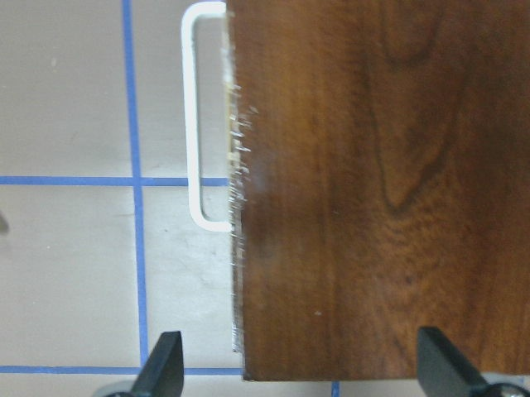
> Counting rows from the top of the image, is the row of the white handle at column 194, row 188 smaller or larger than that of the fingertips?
The row number is smaller for the white handle at column 194, row 188.
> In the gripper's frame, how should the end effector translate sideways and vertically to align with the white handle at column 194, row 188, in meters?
Go 0.101 m left and 0.038 m up.
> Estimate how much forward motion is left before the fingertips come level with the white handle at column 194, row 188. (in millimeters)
The white handle at column 194, row 188: 297 mm.
